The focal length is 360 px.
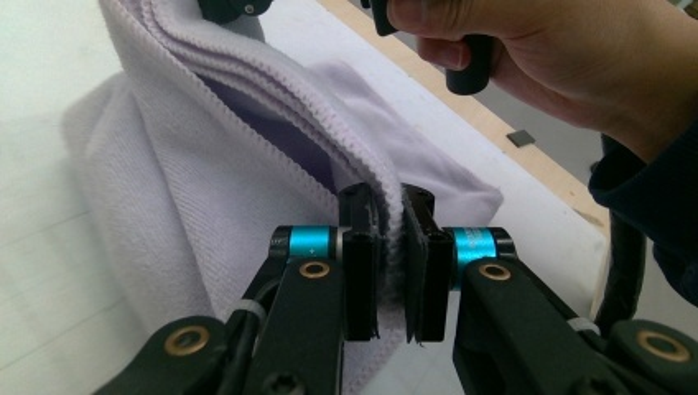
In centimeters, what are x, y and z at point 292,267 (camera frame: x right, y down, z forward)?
(-1.1, 1.4, 7.1)

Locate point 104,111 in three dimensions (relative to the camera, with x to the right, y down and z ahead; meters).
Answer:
(-0.125, -0.044, 0.180)

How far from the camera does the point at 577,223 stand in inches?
12.73

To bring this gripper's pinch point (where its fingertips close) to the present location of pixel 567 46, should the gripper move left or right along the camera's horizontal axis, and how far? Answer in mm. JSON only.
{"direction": "right", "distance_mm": 73}

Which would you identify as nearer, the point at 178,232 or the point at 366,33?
the point at 178,232

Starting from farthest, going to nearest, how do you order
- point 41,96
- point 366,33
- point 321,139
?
point 366,33
point 41,96
point 321,139

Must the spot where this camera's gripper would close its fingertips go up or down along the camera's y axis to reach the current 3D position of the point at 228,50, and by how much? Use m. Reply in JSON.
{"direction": "up", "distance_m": 0.055}

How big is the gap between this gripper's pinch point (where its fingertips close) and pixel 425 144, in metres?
0.19

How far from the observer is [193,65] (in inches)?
5.02

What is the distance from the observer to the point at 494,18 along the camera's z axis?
0.432 ft

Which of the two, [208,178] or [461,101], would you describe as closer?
[208,178]

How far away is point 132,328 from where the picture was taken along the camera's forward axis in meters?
0.14

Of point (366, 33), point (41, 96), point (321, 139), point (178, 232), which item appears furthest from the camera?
point (366, 33)

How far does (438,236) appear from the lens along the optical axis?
0.08 metres

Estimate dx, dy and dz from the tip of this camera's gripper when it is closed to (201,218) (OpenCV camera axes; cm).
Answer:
(-6.3, 0.0, 1.6)

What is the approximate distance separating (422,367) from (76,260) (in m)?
0.17

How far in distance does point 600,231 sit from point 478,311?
349 millimetres

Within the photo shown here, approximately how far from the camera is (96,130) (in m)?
0.17

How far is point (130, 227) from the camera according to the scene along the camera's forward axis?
146 millimetres

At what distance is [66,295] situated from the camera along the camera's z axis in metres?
0.14

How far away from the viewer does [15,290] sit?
0.14 m

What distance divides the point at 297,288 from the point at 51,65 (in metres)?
0.24

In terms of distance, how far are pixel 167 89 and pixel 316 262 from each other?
101 millimetres

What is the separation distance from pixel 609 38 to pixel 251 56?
130 mm

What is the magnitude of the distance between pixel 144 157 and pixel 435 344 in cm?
17.4

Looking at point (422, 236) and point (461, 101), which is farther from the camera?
point (461, 101)

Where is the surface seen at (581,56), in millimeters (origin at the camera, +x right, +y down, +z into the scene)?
(90, -54, 136)
